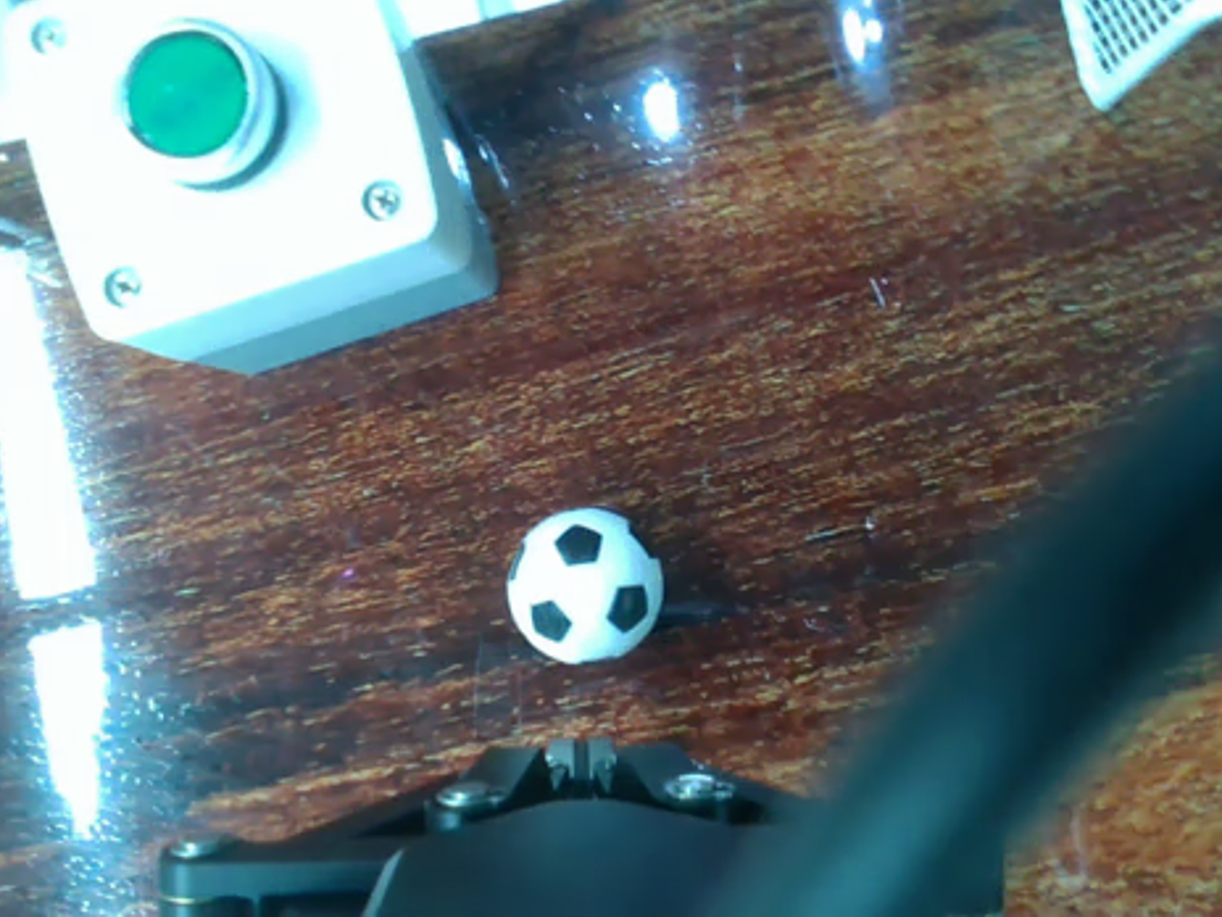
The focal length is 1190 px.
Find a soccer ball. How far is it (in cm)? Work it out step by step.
Position in the image: (585, 583)
Edges: (535, 527), (631, 649)
Apparent size = sqrt((631 - 535)^2 + (649 - 527)^2) = 155 px
Actual size: about 3.5 cm
Depth = focal length * actual size / apparent size = 1190 * 3.5 / 155 = 26.9 cm
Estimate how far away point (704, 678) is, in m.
0.289
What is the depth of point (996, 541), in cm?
28.6
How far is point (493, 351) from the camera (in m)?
0.298
